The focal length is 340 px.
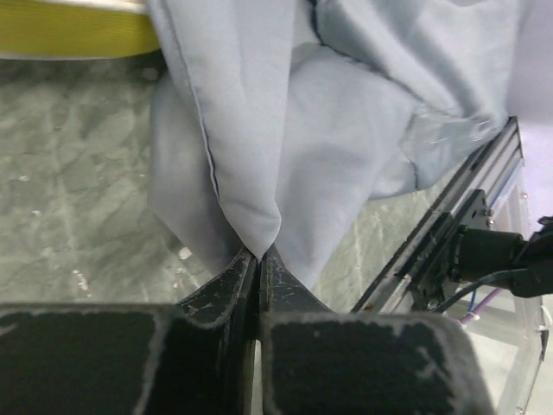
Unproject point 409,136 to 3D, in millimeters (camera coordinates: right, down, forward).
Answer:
(106, -58, 267)

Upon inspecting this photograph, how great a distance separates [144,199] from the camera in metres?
0.170

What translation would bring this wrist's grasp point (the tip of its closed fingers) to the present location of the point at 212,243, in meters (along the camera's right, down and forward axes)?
(-0.030, -0.003, 0.009)

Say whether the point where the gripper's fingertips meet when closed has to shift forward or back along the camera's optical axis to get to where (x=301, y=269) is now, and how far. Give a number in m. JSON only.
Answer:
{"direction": "forward", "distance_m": 0.025}

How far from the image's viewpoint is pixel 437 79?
252 mm

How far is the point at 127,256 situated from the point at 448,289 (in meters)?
0.341

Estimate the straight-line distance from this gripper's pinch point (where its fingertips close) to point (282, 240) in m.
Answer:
0.033

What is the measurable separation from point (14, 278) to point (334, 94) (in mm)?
199

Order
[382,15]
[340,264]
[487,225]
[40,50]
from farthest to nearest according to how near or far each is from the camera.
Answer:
[487,225], [340,264], [382,15], [40,50]

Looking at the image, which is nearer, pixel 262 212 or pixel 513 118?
pixel 262 212

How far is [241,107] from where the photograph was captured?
139 millimetres

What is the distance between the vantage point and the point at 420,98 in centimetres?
25.1

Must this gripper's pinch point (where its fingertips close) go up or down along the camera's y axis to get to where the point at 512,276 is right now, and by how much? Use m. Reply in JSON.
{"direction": "down", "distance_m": 0.050}

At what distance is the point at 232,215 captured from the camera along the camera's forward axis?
13.8 centimetres

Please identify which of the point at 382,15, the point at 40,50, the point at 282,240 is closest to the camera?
the point at 40,50

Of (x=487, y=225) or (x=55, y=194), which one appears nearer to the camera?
(x=55, y=194)

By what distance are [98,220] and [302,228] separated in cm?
10.2

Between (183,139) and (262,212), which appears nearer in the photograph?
(262,212)

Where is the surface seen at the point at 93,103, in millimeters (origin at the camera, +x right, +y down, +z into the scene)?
(-83, -49, 153)

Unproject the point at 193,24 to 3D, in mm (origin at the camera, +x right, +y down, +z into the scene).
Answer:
(-30, -67, 122)

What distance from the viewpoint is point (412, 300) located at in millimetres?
351

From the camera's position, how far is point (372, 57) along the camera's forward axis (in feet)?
0.750

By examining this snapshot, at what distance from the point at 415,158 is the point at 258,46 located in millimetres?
177

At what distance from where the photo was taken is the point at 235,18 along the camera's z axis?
144 millimetres

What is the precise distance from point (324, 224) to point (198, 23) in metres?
0.114

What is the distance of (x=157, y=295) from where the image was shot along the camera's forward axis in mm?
177
